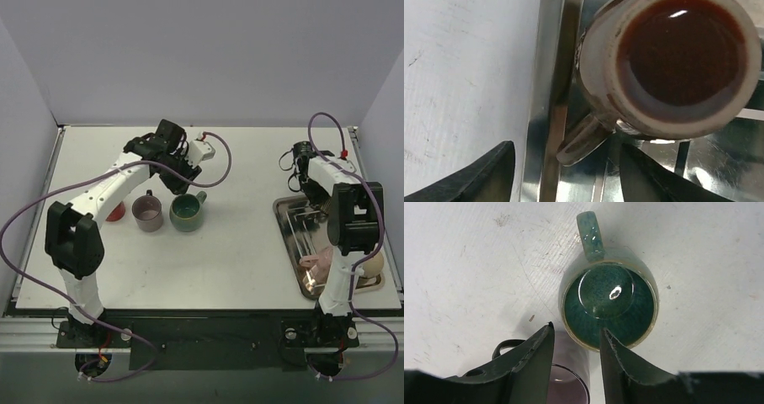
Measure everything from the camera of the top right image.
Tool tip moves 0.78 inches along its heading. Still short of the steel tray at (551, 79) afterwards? yes
